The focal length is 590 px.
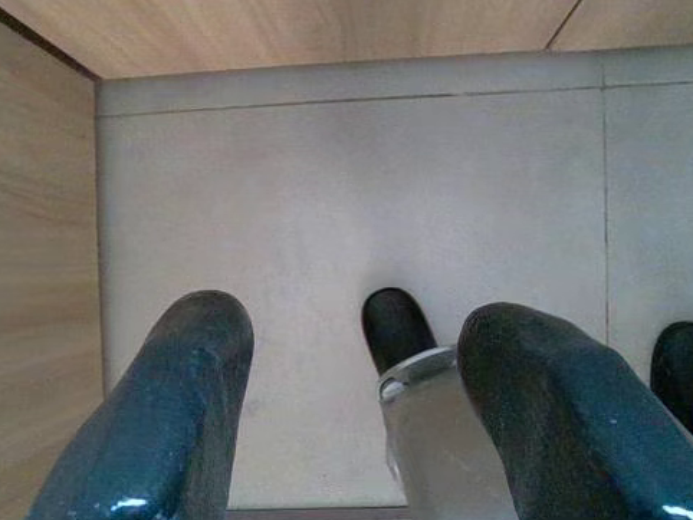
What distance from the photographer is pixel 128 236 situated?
2.193 feet

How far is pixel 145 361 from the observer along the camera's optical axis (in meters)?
0.07

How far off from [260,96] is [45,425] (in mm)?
413

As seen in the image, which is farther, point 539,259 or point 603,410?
point 539,259

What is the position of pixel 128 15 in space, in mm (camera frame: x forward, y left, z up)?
(488, 183, 206)

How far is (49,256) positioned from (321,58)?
0.34 meters

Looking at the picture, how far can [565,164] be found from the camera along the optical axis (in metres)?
0.65

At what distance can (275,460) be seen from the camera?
0.66 metres

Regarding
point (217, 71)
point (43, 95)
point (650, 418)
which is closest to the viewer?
point (650, 418)

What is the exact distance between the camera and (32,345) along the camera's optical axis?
1.735 feet

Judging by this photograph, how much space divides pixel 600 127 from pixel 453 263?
216 millimetres

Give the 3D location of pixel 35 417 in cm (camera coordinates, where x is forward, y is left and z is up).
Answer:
(52.7, 29.2, -14.8)

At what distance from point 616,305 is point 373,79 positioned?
36.4cm

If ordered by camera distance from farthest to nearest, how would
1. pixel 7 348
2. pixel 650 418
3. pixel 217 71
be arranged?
pixel 217 71
pixel 7 348
pixel 650 418

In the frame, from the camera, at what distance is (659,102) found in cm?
64.7

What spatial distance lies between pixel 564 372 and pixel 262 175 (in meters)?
0.61

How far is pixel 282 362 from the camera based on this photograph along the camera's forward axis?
2.177 feet

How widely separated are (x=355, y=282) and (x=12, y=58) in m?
0.40

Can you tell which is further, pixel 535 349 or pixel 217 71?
pixel 217 71

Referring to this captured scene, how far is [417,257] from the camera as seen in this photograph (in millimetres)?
657

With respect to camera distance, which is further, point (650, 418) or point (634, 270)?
point (634, 270)

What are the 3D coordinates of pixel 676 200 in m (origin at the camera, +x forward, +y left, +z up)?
(0.645, -0.356, 0.064)

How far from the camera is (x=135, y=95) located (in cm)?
66.6
